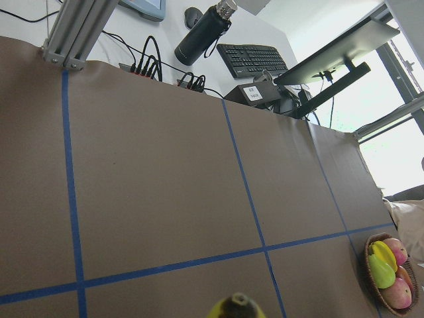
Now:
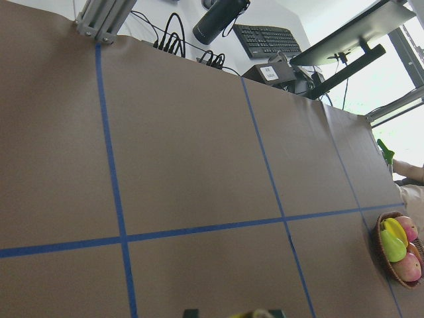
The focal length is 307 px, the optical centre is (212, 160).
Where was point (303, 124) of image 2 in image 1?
[287, 146]
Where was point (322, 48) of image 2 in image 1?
[306, 67]
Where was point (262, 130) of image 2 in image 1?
[243, 154]
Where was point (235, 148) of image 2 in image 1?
[213, 174]
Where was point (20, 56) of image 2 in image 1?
out of view
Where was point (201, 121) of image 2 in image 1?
[175, 148]
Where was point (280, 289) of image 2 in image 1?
out of view
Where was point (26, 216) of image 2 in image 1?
out of view
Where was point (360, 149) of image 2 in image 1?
[347, 168]
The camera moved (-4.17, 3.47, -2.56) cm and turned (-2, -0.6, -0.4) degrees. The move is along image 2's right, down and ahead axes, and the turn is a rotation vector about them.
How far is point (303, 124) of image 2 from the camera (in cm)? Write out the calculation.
Same point in image 1: (287, 146)
Lens distortion: small
Without the rotation = (287, 146) rotated by (2, 0.6, 0.4) degrees = (291, 136)
Parallax in x = 291 − 303 = -12 px
Pixels from centre = 291 − 212 = 79 px
Depth = (focal length × move right − pixels from centre × move ahead) ÷ parallax = (307 × (-4.17) − 79 × (-2.56)) ÷ (-12) = (-1280.19 − (-202.24)) ÷ (-12) = -1077.95 ÷ (-12) = 89.8 cm
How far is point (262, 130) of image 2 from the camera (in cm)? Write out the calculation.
Same point in image 1: (243, 154)
Lens distortion: small
Without the rotation = (243, 154) rotated by (2, 0.6, 0.4) degrees = (246, 143)
Parallax in x = 246 − 262 = -16 px
Pixels from centre = 246 − 212 = 34 px
Depth = (focal length × move right − pixels from centre × move ahead) ÷ parallax = (307 × (-4.17) − 34 × (-2.56)) ÷ (-16) = (-1280.19 − (-87.04)) ÷ (-16) = -1193.15 ÷ (-16) = 74.6 cm
